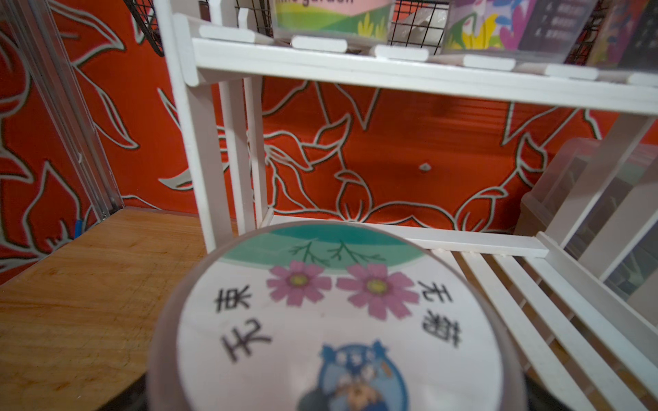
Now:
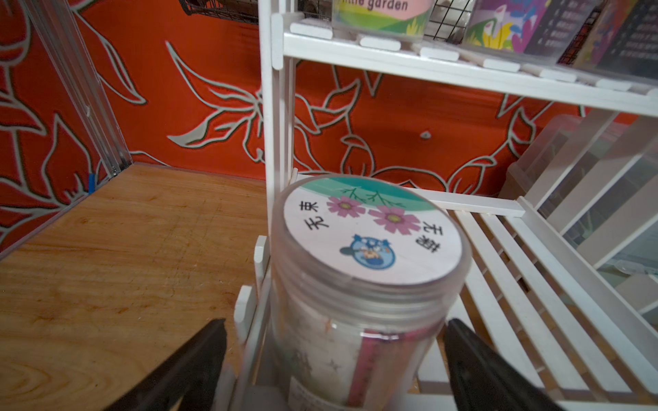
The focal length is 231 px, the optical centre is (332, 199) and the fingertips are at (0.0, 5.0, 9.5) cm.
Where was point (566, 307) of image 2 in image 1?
[623, 382]
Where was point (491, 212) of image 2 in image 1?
[506, 252]
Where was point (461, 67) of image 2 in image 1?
[434, 68]
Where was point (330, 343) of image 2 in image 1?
out of view
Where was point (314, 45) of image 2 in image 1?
[232, 50]
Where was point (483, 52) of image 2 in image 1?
[464, 53]
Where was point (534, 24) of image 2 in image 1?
[527, 12]
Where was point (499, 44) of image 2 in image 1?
[484, 42]
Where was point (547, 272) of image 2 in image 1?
[589, 332]
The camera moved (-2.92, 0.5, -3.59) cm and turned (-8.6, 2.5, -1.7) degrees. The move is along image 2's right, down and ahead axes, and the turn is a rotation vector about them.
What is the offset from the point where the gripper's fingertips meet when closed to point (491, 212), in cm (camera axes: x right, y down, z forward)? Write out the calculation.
In image 1: (506, 252)
Lens distortion: small
Corrected for the turn = (506, 252) rotated by (8.6, -2.5, 1.7) degrees = (486, 220)
Disparity in y = 220 - 212 = 8 px, too small to triangulate
Estimated depth ≈ 27.7 cm
Right of the camera = (x - centre x) * depth / focal length = (491 - 332) * 27.7 / 231 = 19.1 cm
Down from the camera = (y - centre y) * depth / focal length = (212 - 199) * 27.7 / 231 = 1.6 cm
From the fingertips = (right, down, depth) - fingertips = (19.1, 1.6, 27.7) - (0.0, 5.0, 9.5) = (19.1, -3.4, 18.2) cm
Would the fingertips close on that exact spot? no
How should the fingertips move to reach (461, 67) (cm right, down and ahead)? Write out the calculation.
In image 1: (434, 68)
Lens distortion: small
Corrected for the turn = (434, 68) rotated by (8.6, -2.5, 1.7) degrees = (437, 24)
Disparity in y = 24 - 67 = -43 px
Pixels from centre = 24 - 199 = -175 px
Depth = (focal length * move down - pixels from centre * move ahead) / disparity = (231 * 0.5 - (-175) * (-3.59)) / (-43) = (115.5 - 628.25) / (-43) = -512.75 / (-43) = 11.9 cm
Right of the camera ≈ 6.7 cm
Down from the camera ≈ -6.4 cm
From the fingertips = (right, down, depth) - fingertips = (6.7, -6.4, 11.9) - (0.0, 5.0, 9.5) = (6.7, -11.4, 2.4) cm
Would the fingertips close on that exact spot? no
